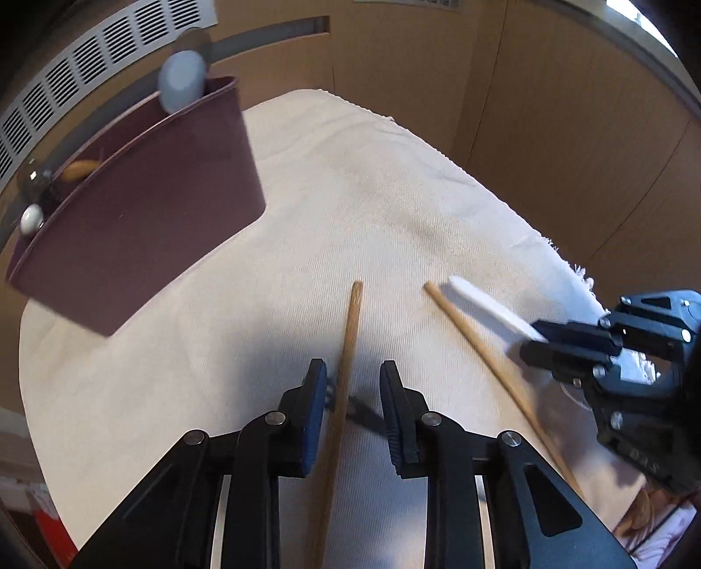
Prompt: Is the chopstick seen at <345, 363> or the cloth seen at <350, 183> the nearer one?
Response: That would be the chopstick.

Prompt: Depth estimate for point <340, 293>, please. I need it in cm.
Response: About 15.3 centimeters from the camera.

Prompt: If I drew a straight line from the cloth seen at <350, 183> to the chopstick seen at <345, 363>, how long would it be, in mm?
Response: ~131 millimeters

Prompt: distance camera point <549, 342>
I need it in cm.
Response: It's roughly 11.1 centimeters from the lens.

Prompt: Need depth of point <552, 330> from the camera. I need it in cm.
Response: It's roughly 11.5 centimeters from the lens.

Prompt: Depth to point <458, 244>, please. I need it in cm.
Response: It's 16.2 centimeters away.

